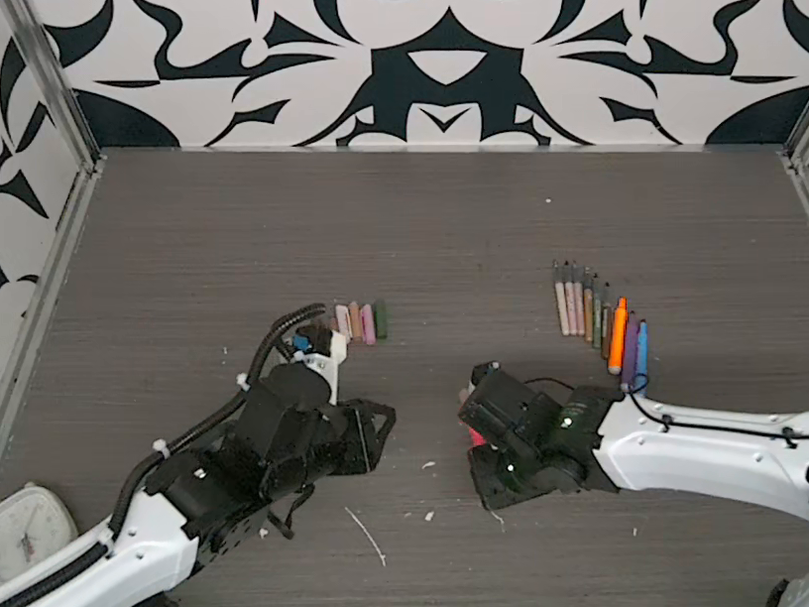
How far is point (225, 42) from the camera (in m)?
1.123
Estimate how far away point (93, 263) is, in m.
1.114
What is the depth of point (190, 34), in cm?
111.6
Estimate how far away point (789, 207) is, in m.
1.199
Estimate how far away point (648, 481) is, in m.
0.597
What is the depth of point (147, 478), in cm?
59.0
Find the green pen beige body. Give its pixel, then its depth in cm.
(559, 273), 107.9 cm
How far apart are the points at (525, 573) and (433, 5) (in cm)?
74.4
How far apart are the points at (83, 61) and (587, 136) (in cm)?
81.3
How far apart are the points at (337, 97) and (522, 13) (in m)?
0.318
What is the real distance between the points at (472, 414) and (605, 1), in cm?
66.2
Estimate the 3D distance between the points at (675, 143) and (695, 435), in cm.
81.5
